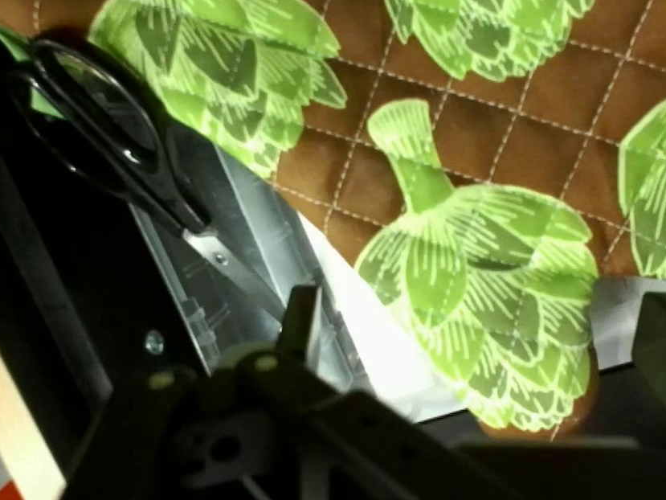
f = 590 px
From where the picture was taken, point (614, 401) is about 19.6 centimetres away.
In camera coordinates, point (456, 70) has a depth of 17.4 centimetres.
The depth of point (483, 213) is 18.0 centimetres.
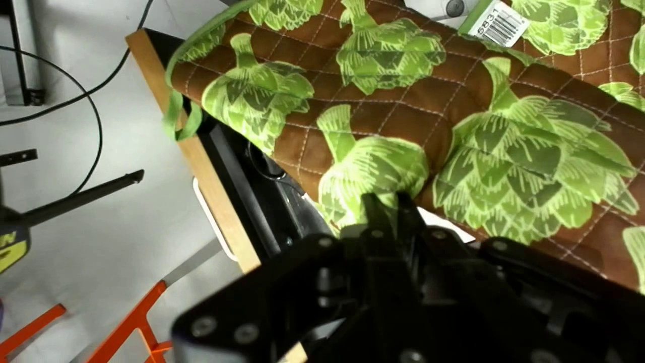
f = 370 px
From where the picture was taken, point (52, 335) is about 138.6 centimetres away.
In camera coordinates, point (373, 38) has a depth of 22.2 centimetres.
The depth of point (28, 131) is 119.3 centimetres.
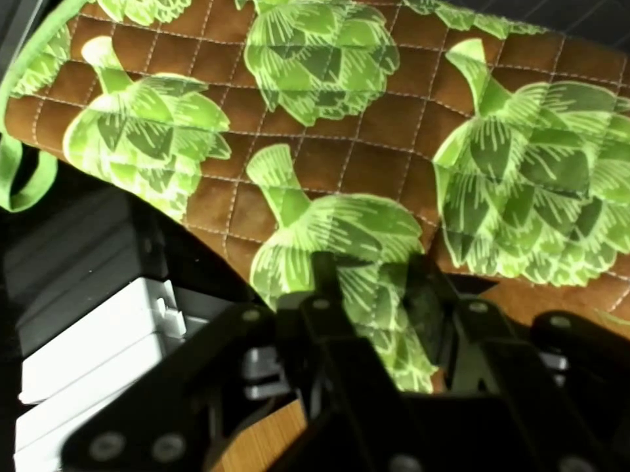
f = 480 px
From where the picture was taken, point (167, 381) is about 9.3 centimetres away.
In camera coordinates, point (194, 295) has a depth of 49.9 centimetres.
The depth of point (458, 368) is 13.0 centimetres.
